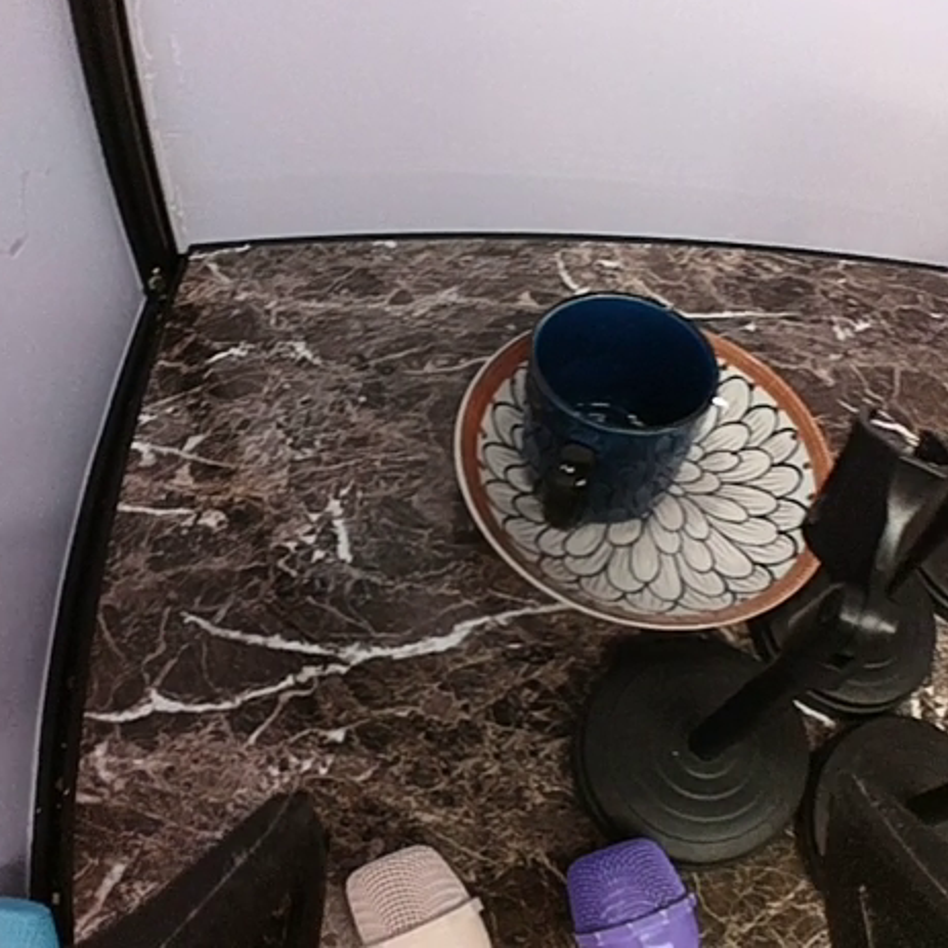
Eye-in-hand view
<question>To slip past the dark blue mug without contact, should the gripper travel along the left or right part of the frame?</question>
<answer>Left.</answer>
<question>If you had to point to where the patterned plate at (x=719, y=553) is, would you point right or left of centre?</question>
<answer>Right.</answer>
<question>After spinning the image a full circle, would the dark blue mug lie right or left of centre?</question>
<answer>Right.</answer>
